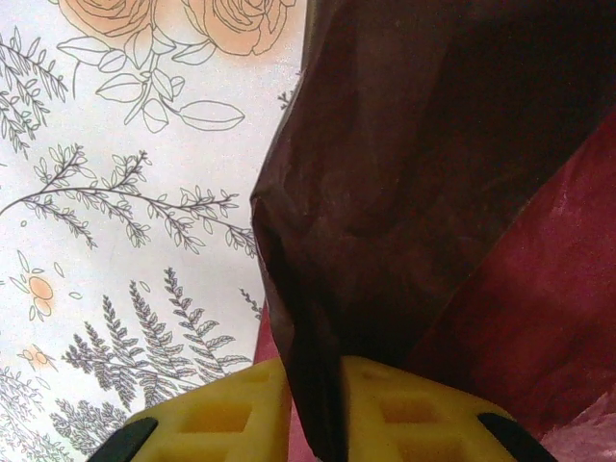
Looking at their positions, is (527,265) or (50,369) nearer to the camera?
(527,265)

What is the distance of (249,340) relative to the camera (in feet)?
0.43

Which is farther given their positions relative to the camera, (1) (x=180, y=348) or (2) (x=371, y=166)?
(1) (x=180, y=348)

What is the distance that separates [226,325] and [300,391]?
5.0cm

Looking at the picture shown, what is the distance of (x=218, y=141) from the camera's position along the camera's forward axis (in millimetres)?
108

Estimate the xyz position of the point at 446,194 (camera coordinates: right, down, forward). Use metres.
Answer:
(0.032, -0.008, 0.088)

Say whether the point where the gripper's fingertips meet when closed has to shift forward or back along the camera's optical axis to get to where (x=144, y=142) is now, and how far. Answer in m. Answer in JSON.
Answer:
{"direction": "forward", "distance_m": 0.022}

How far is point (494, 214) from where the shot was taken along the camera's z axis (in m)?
0.09

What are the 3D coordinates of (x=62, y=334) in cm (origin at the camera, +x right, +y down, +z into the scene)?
(-11.1, 4.6, 16.6)

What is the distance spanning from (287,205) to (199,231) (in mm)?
39

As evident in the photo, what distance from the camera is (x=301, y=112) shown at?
9.0cm

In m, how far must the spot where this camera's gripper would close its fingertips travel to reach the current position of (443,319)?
0.04

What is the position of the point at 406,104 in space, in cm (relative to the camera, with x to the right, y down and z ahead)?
(2.1, -2.8, 8.3)

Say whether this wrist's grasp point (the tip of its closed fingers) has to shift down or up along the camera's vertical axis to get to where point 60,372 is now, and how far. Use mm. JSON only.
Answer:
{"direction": "down", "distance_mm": 33}

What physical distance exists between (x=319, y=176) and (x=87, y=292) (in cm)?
11.5

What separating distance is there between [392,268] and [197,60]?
0.08 meters

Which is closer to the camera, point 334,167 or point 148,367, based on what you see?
point 334,167

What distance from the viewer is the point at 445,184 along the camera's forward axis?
0.09m

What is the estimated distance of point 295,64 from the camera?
0.306 feet

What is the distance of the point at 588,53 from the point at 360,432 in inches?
3.23

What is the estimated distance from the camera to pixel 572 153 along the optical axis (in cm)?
7.8

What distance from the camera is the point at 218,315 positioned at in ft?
0.43

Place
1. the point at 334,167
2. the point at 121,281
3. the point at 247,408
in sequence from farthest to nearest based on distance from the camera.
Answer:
the point at 121,281 > the point at 334,167 > the point at 247,408

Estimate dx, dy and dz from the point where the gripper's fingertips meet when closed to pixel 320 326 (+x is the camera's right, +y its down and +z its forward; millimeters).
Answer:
(1, -10, 5)

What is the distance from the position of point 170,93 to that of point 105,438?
0.577 feet

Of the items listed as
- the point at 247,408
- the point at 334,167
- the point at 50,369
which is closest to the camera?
the point at 247,408

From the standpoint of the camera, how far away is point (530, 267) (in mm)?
88
